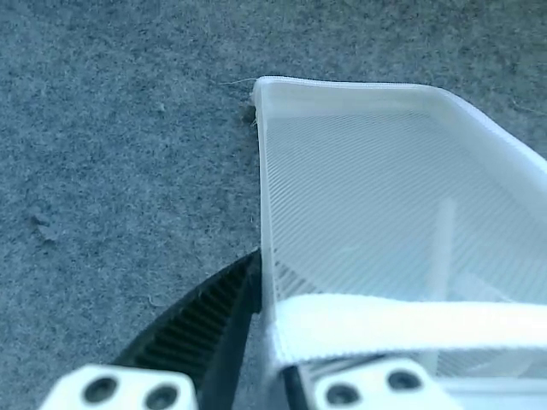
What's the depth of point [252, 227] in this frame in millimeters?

261 mm

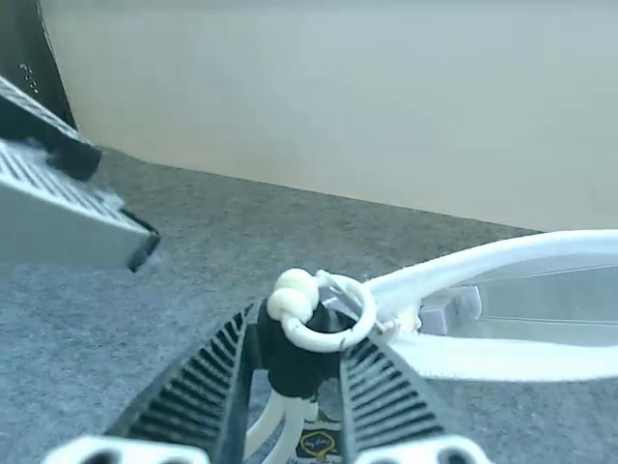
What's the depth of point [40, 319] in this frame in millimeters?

357 mm

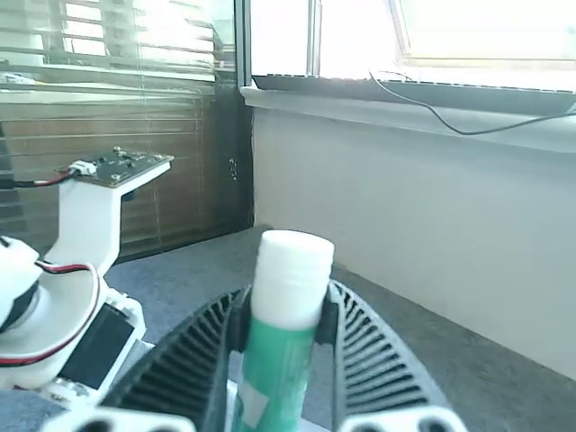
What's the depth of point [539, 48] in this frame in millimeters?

778 mm

